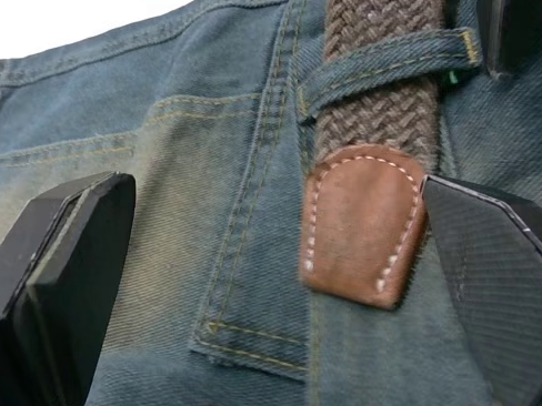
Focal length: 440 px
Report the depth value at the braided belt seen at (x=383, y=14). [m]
Approx. 0.125 metres

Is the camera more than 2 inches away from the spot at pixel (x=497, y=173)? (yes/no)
Yes

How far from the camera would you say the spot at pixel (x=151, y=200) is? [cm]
Approx. 15.9 centimetres

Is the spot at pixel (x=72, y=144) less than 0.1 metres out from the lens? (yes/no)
No

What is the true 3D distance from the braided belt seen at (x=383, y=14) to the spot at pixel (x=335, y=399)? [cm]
Approx. 10.3 centimetres

